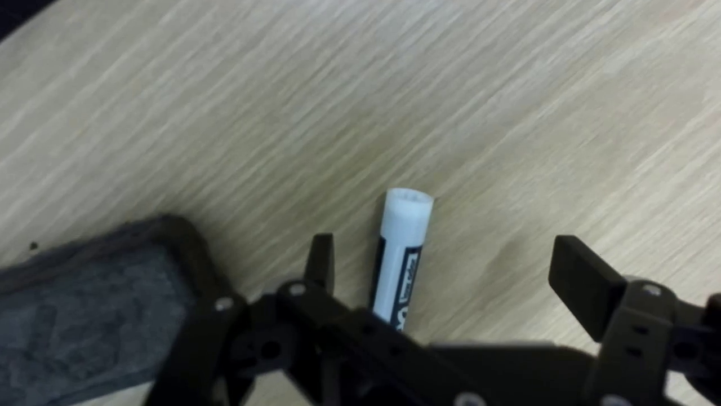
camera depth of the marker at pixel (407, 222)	15.6 cm
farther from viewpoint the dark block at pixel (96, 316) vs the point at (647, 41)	The point at (647, 41)
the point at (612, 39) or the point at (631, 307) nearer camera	The point at (631, 307)
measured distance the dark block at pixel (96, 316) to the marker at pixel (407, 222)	10.9 cm
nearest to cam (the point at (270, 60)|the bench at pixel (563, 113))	The point at (270, 60)
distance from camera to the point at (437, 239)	17.8 cm
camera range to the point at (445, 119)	16.2 cm
